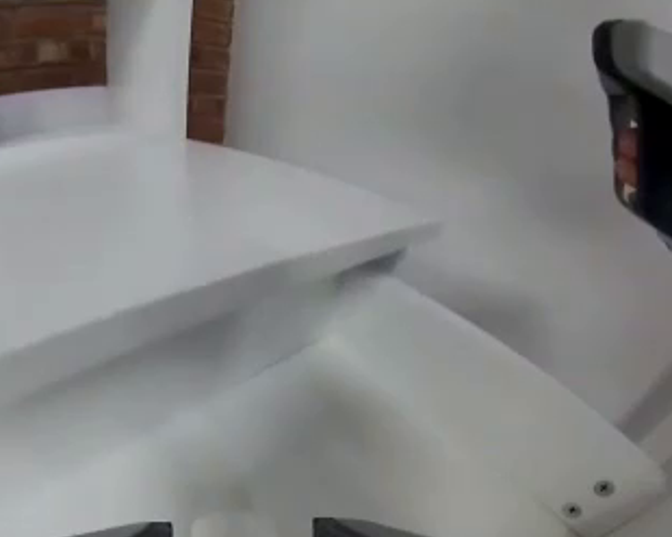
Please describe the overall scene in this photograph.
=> A white piece of furniture with an open drawer stands against a plain, pale wall, and two screws are visible at the drawer's front corner. A section of reddish-brown brickwork appears in the upper left, and a dark object enters the view at the upper right. Two dark gripper tips are partly visible at the bottom edge.
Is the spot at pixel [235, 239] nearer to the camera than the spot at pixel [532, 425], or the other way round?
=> spot at pixel [235, 239]
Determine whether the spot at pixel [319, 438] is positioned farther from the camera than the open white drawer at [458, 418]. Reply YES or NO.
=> NO.
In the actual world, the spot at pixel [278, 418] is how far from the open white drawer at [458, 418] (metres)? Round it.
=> 0.14
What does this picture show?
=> The picture shows a close view of an open white drawer beneath a white tabletop, seen from a camera mounted on a gripper.
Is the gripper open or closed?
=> The gripper is open.
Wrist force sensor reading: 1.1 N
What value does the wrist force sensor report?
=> The wrist force sensor reports 1.1 N.
